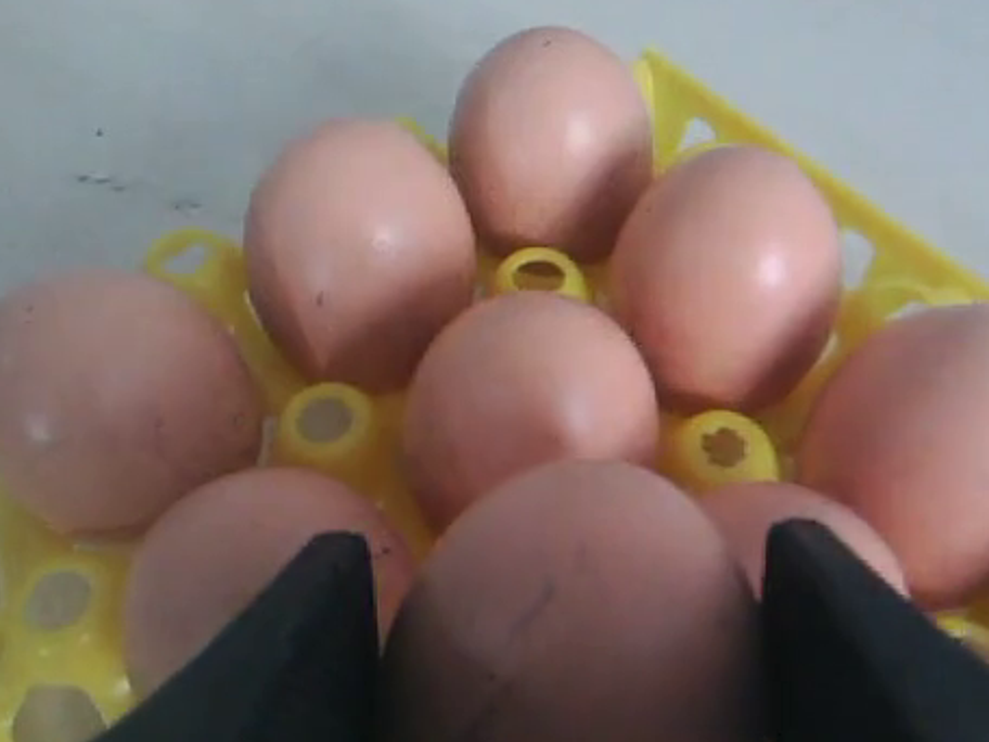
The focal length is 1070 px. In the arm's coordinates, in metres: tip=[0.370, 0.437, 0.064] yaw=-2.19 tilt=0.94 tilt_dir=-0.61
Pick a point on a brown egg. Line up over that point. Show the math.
Brown egg: at (567, 680)
Spot straight below the gripper: (565, 610)
Gap right in the picture ~ 0.000 m
Gap up in the picture ~ -0.011 m
Picture right, in the arm's axes = (cos(yaw), sin(yaw)) = (cos(-2.19), sin(-2.19)) = (-0.580, -0.814)
Picture up, in the arm's axes = (-sin(yaw), cos(yaw)) = (0.814, -0.580)
Move = gap right * picture right + gap up * picture up = 0.000 * (-0.580, -0.814) + (-0.011) * (0.814, -0.580) = (-0.009, 0.006) m
New position = tip + move = (0.370, 0.437) + (-0.009, 0.006) = (0.361, 0.443) m
Length of the move = sqrt((-0.009)**2 + 0.006**2) = 0.011 m
Lined up already (within 0.02 m)? 0.011 < 0.02, so yes
